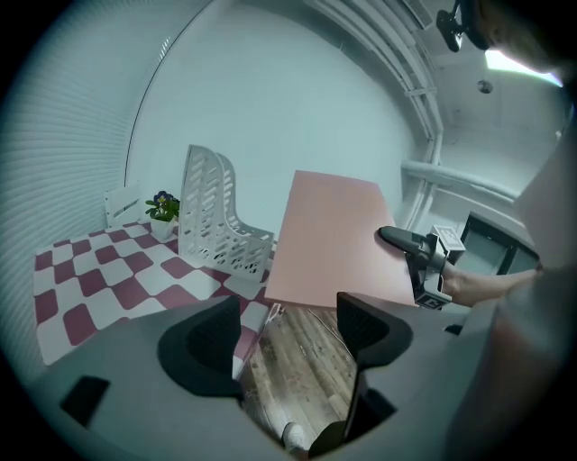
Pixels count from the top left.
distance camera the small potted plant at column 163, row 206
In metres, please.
0.33 m

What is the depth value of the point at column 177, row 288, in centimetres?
25 cm

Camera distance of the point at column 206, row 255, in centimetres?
35 cm

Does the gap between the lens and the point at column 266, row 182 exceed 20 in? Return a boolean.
true

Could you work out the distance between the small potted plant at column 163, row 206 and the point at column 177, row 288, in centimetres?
27 cm

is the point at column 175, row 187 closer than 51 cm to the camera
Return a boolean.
false

